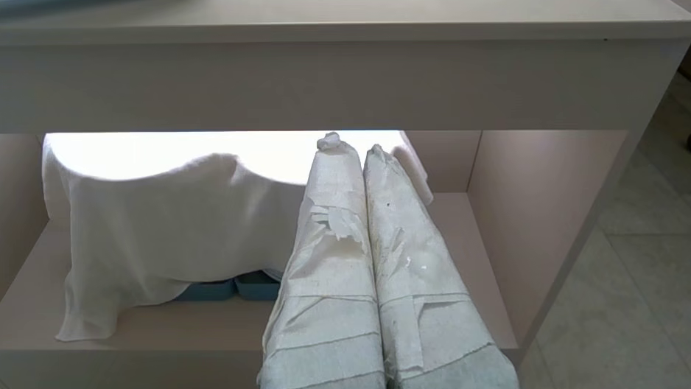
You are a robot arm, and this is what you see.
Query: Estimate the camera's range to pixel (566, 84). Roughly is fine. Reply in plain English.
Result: 0.42 metres.
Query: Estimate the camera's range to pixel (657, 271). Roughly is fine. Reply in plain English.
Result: 1.33 metres.
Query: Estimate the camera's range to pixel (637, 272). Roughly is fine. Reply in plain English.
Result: 1.32 metres.
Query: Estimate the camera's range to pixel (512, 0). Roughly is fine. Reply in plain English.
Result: 0.40 metres.
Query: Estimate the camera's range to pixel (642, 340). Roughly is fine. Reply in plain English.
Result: 1.18 metres.
